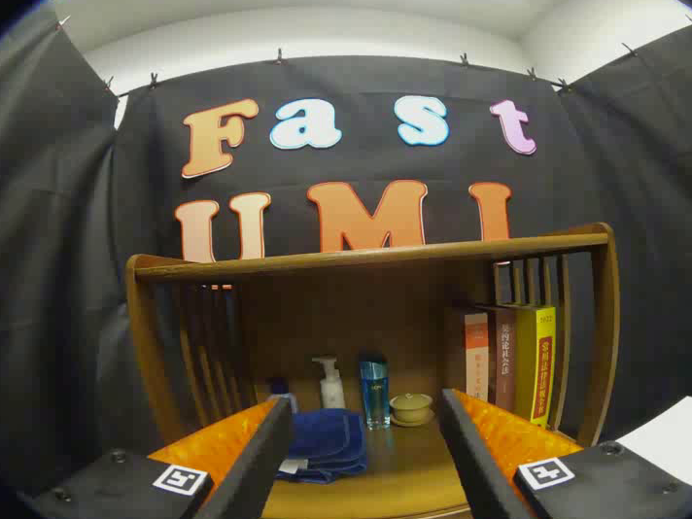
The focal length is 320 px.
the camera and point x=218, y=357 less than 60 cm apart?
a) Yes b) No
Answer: a) Yes
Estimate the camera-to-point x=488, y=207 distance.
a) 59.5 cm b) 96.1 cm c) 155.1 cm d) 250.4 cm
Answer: b) 96.1 cm
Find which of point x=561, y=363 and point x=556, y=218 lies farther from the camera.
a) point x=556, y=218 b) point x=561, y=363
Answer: a) point x=556, y=218
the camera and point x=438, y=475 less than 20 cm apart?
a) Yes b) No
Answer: b) No
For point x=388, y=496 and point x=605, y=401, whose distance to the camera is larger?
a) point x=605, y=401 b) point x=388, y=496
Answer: b) point x=388, y=496
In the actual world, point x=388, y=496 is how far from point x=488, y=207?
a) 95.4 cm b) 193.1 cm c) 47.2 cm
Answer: a) 95.4 cm
